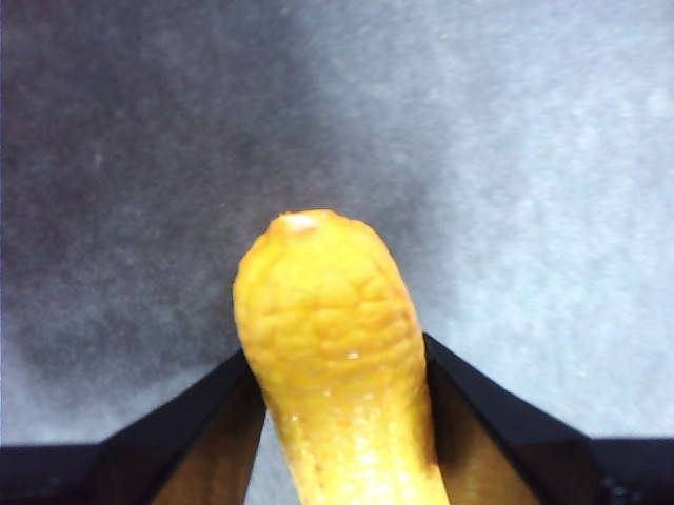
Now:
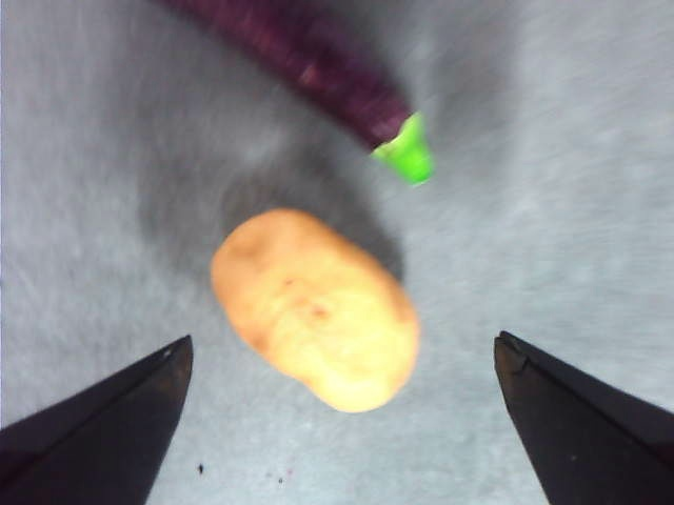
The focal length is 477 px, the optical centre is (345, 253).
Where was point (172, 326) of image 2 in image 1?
out of view
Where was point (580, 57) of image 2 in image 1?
out of view
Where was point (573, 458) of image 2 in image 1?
on the gripper
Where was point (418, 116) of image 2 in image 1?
out of view
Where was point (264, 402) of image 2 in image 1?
out of view
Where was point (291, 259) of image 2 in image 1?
out of view
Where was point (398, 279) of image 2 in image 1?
out of view
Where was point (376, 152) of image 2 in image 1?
out of view
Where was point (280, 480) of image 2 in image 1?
out of view
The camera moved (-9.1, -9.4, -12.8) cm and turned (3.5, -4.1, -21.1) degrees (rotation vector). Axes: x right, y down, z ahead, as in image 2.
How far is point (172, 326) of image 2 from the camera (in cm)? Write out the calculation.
Match in image 1: out of view, so can't triangulate
Estimated depth ≈ 22.5 cm
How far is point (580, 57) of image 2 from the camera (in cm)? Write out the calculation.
Match in image 1: out of view, so can't triangulate
Estimated depth ≈ 24.4 cm
